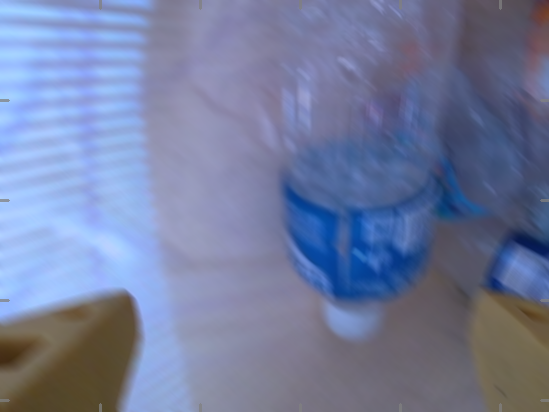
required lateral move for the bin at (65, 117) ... left
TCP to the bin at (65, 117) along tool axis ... 4.1 cm
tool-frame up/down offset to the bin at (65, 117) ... 3.0 cm up
